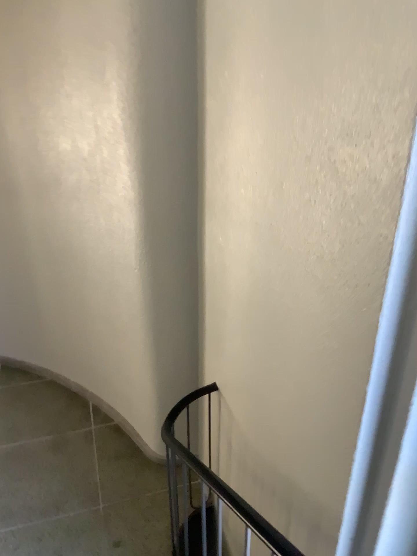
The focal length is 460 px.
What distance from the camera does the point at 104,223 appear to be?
9.04 feet

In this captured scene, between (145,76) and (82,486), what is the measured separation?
2.44m

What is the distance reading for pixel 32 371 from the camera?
400 centimetres

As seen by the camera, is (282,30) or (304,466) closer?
(282,30)

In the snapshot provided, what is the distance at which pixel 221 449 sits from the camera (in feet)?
8.20

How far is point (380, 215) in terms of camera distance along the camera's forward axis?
97 cm

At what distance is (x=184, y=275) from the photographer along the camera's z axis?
2559 mm

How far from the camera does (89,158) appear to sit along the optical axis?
8.70 feet

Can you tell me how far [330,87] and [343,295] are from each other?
0.50 meters

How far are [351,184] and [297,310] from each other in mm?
486

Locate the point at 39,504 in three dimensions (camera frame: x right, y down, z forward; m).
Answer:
(-1.02, 1.41, 2.82)

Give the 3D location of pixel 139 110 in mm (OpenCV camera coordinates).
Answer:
(-322, -756, 2178)

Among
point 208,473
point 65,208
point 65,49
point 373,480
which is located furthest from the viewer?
point 65,208

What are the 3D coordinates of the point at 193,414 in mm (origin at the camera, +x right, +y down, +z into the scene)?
(-84, 841, 2730)

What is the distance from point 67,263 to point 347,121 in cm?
258

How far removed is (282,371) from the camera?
159 centimetres

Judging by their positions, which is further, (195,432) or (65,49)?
(195,432)

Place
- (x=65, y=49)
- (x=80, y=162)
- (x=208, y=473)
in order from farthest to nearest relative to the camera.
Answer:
(x=80, y=162) > (x=65, y=49) > (x=208, y=473)

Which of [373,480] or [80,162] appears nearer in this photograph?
[373,480]

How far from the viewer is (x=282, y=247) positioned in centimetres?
148

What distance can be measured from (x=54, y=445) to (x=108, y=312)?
104cm

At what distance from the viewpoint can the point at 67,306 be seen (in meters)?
3.46

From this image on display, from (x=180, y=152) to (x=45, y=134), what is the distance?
1120mm
